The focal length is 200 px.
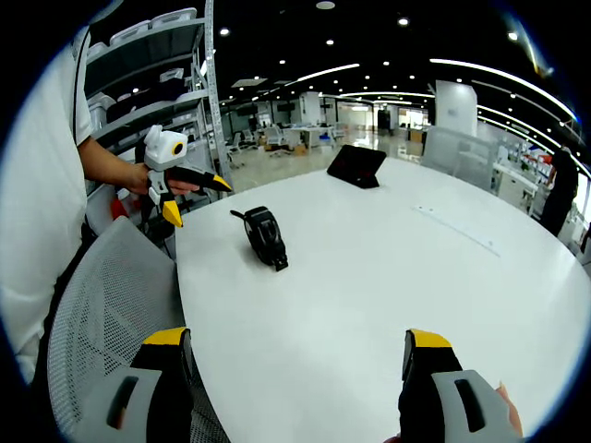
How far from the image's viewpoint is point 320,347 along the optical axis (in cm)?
19.8

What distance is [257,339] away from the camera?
21.2 cm

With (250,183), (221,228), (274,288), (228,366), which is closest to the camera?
(228,366)

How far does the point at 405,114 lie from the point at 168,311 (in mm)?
6203

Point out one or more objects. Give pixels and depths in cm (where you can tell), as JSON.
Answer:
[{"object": "grey mesh chair", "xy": [121, 315]}, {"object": "tape measure", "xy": [266, 233], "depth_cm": 31.2}]

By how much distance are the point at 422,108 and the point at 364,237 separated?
226.50 inches

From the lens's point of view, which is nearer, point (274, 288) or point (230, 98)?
point (274, 288)

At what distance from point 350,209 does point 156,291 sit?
43.7cm

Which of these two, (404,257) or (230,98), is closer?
(404,257)

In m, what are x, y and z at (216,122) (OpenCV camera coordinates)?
(-0.450, -0.620, 0.884)

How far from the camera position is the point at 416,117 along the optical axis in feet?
12.917

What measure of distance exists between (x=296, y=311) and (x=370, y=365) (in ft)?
0.386

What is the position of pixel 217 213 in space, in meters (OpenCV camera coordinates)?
(-0.232, -0.060, 0.529)

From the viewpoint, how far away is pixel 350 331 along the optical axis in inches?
8.26

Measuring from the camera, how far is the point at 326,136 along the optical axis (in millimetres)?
4065

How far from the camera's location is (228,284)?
0.291 m

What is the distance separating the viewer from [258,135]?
4.833 meters

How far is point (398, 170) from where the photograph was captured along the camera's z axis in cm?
69.6
